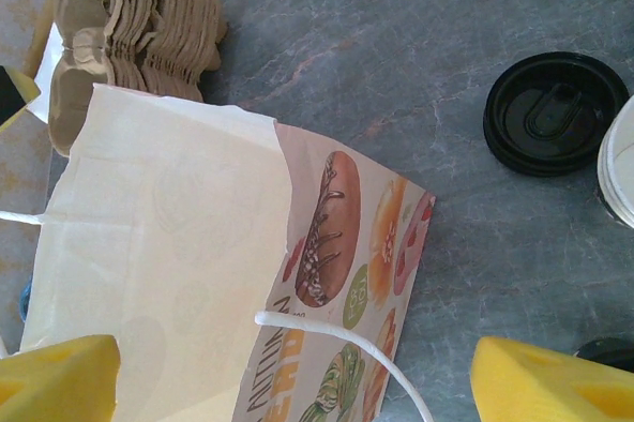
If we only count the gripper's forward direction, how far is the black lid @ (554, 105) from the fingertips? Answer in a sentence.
The black lid @ (554, 105) lies ahead of the gripper tips, along the gripper axis, by 24.5cm.
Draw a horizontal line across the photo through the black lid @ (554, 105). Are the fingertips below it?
Yes.
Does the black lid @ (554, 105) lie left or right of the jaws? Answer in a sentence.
Relative to the gripper, the black lid @ (554, 105) is on the right.
